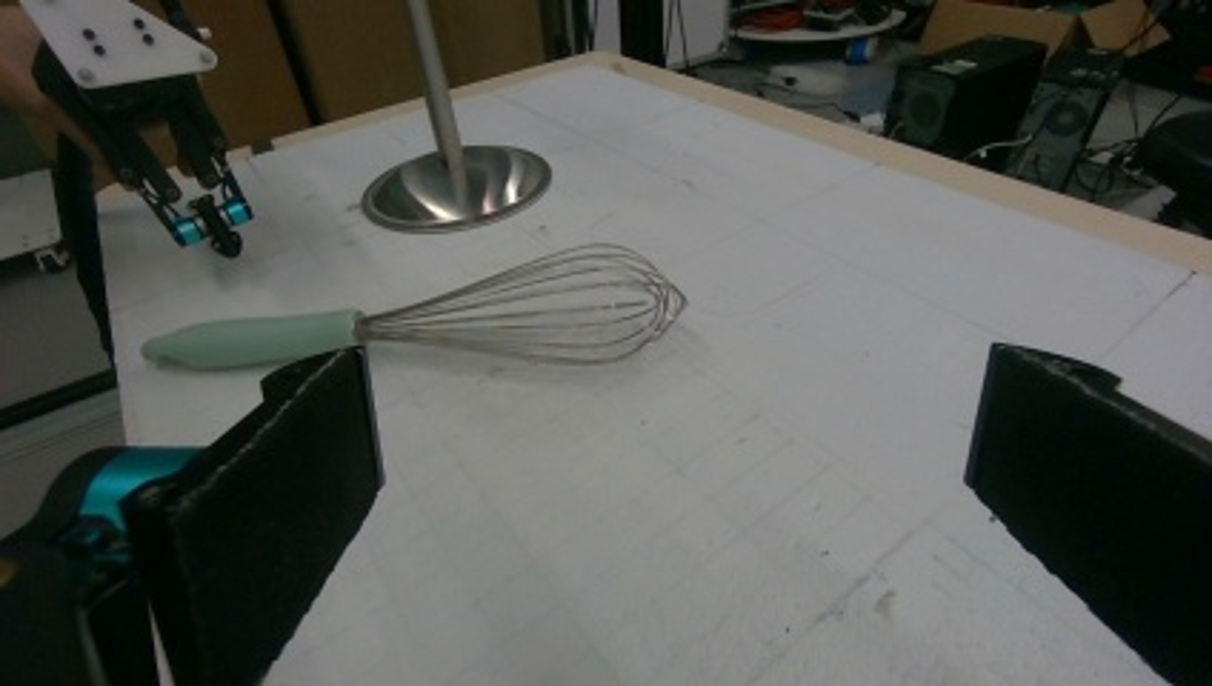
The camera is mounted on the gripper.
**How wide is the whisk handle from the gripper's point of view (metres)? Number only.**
0.024

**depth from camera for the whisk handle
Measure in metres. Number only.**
0.323

